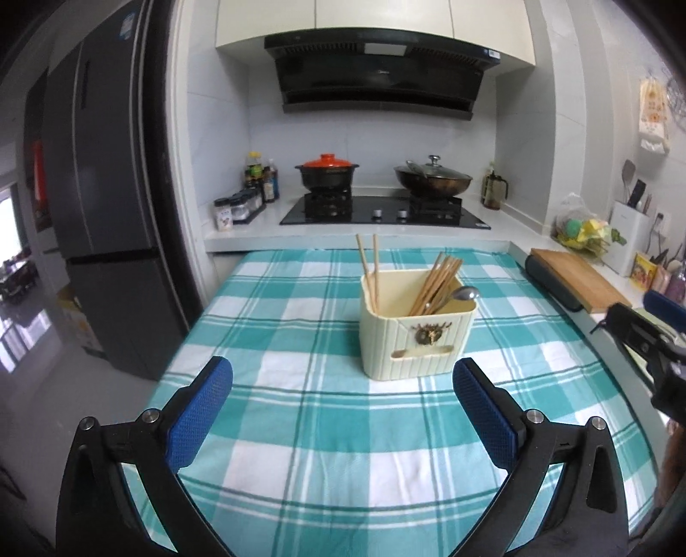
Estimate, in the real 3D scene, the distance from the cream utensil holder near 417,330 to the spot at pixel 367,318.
69 millimetres

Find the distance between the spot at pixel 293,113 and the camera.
1067 millimetres

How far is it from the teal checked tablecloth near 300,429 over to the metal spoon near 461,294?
297 millimetres

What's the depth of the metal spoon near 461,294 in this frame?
365 millimetres

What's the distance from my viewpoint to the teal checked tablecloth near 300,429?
313 millimetres

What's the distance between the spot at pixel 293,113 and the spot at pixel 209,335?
1092 millimetres

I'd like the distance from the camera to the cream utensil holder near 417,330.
333 millimetres

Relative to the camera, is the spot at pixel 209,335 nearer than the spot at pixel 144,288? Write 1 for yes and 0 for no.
1

